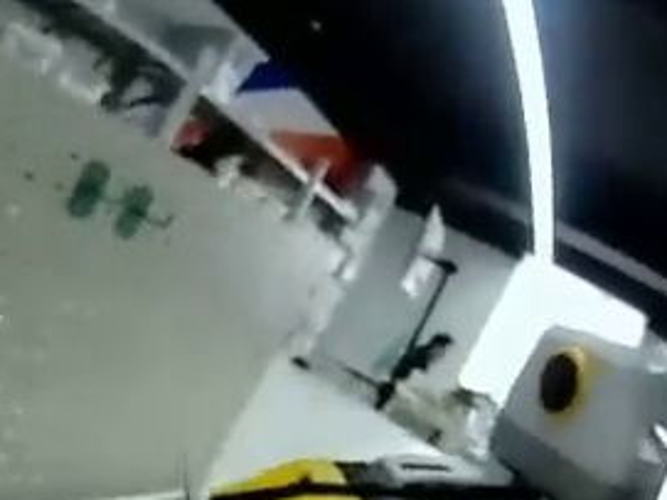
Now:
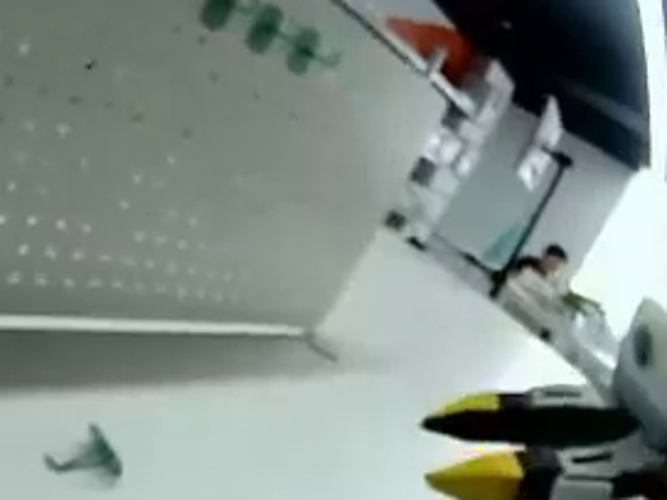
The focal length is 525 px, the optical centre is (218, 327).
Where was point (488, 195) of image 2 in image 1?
[373, 307]
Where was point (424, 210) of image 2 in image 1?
[308, 322]
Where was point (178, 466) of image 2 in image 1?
out of view
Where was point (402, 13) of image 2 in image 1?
[287, 125]
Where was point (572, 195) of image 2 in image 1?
[456, 291]
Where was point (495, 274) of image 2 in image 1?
[382, 386]
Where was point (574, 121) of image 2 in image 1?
[458, 221]
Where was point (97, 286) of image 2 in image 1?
out of view
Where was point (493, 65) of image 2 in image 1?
[376, 170]
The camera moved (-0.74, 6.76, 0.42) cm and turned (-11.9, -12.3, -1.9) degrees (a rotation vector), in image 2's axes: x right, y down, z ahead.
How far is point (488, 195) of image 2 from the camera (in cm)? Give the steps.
In image 1: (373, 307)
Lens distortion: too large to triangulate
Depth by eye ≈ 461.3 cm
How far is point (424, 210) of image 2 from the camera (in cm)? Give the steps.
In image 1: (308, 322)
Lens distortion: too large to triangulate
Depth by eye ≈ 444.9 cm
